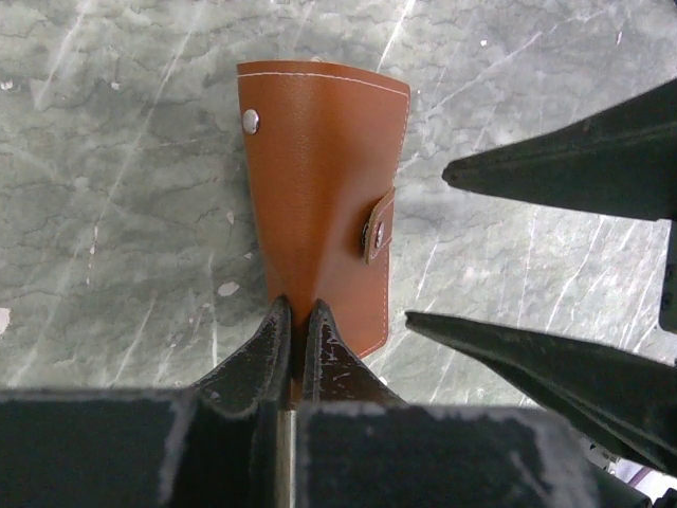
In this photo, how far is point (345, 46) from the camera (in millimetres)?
185

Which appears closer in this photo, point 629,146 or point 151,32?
point 629,146

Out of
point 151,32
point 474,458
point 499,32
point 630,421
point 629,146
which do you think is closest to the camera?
point 474,458

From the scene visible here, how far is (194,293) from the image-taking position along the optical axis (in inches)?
6.80

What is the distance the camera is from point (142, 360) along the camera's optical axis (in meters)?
0.167

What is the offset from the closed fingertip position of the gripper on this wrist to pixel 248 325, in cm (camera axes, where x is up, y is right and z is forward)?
(-1.1, -2.8, 4.1)

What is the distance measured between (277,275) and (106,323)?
7.0 cm

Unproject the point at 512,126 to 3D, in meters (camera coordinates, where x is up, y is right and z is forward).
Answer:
(0.070, 0.096, 0.255)

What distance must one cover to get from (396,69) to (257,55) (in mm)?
66

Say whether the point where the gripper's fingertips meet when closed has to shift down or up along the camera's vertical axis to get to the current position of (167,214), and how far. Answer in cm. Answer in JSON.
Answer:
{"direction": "up", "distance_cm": 3.2}

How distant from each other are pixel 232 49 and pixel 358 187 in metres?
0.070

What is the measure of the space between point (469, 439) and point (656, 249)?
1.502ft

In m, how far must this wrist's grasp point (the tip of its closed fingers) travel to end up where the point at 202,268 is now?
0.050

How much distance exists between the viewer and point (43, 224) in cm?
14.0

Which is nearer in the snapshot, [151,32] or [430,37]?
[151,32]

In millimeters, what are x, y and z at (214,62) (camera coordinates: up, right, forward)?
(66, -43, 158)

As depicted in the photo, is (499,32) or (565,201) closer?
(565,201)

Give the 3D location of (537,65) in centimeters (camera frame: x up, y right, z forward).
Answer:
(10.4, 11.0, 25.4)

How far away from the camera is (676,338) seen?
486mm

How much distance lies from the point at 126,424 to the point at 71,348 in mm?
144

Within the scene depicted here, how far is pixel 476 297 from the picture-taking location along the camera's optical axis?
0.897ft

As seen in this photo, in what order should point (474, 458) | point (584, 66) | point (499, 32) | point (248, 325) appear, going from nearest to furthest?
1. point (474, 458)
2. point (248, 325)
3. point (499, 32)
4. point (584, 66)

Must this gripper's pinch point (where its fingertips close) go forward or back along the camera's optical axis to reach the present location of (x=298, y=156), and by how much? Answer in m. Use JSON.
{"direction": "back", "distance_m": 0.023}

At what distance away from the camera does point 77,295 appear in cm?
15.0

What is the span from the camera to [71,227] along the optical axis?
0.473ft

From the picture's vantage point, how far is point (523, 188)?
15.5 centimetres

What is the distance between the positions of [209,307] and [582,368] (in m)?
0.129
